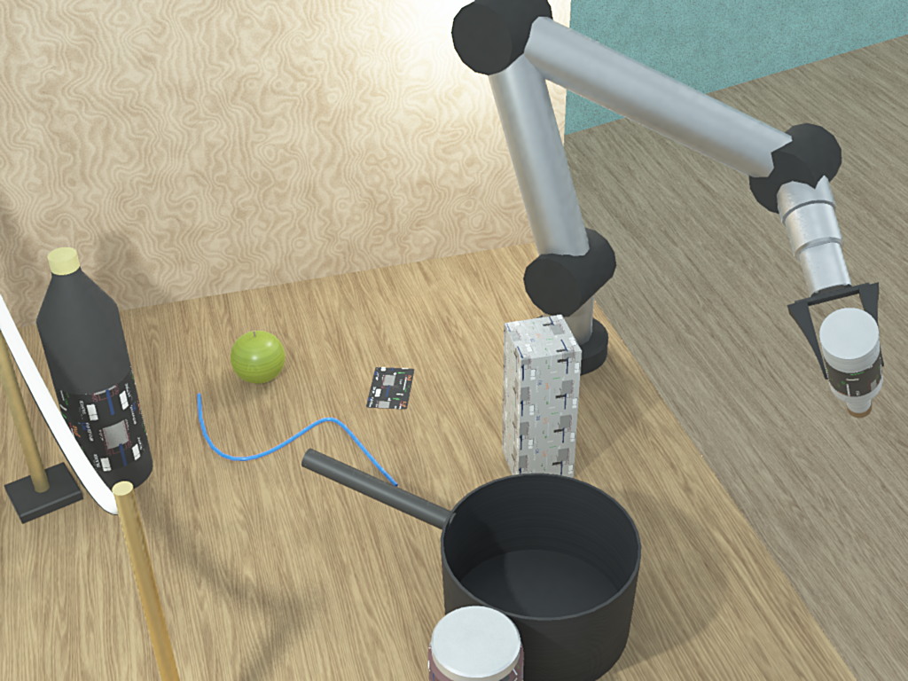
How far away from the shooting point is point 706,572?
126.5 centimetres

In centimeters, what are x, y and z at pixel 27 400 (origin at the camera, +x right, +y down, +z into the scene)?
(-56.3, 7.9, 152.3)

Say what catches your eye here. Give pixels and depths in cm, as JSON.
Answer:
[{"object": "bottle", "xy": [852, 358], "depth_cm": 122.5}]

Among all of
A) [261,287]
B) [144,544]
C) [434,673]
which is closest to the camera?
[144,544]

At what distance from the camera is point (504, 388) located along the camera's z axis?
136.3cm

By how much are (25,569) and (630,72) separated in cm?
90.4

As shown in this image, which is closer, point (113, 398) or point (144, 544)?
point (144, 544)

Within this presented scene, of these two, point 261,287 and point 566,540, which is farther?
point 261,287

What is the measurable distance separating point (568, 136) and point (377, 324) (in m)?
2.624

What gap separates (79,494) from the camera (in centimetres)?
136.1

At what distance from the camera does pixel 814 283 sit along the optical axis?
137.8 centimetres

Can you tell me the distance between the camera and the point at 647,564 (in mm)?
1276

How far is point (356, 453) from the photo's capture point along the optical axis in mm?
1430

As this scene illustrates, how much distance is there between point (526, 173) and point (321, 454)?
1.484ft

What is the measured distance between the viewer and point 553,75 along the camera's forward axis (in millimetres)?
1382

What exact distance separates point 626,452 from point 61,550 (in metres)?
0.676

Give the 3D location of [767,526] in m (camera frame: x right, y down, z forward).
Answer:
(0.697, 0.413, 2.562)

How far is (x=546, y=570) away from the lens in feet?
4.150
